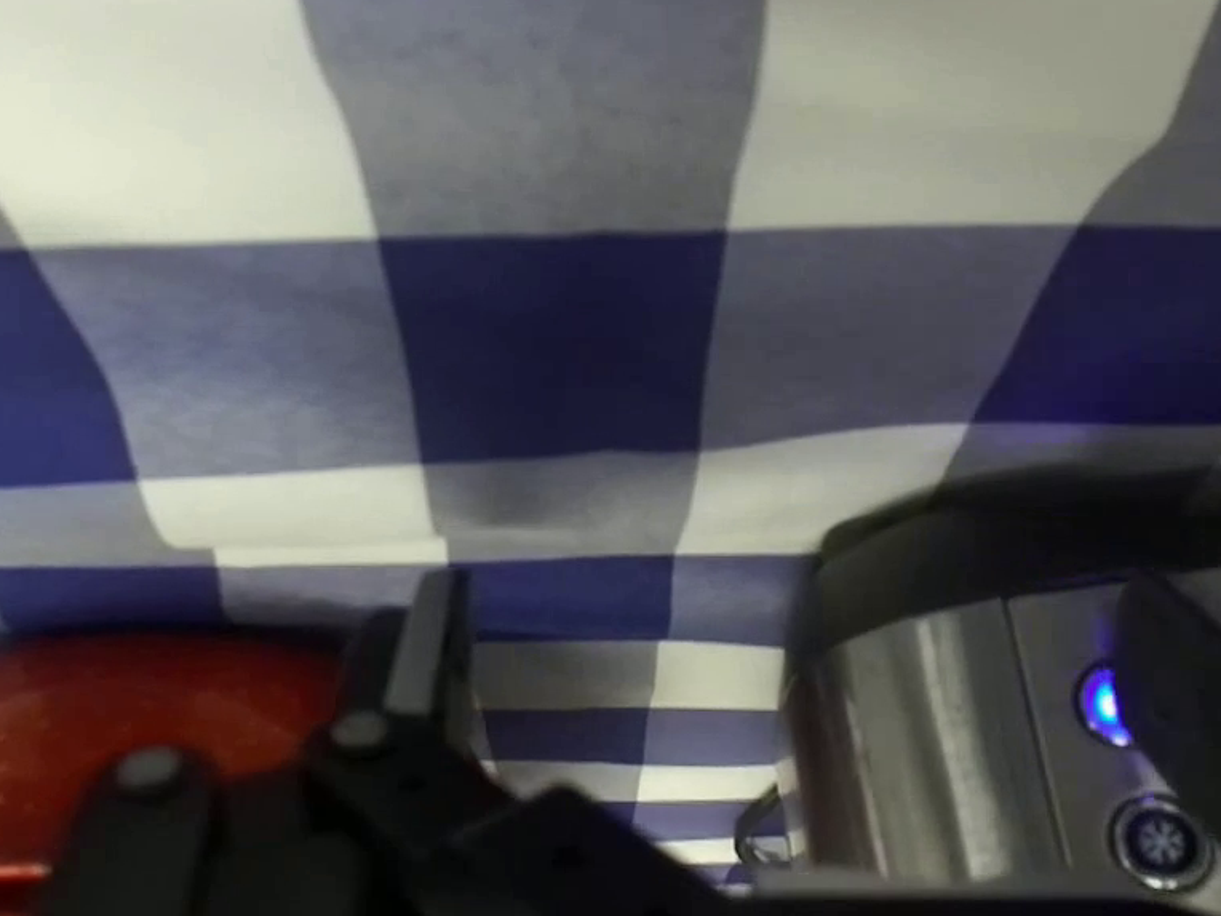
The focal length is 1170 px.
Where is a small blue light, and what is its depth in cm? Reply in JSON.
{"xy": [1105, 704], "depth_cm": 16.6}
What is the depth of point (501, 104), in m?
0.123
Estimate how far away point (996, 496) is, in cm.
20.1
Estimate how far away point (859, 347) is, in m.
0.164
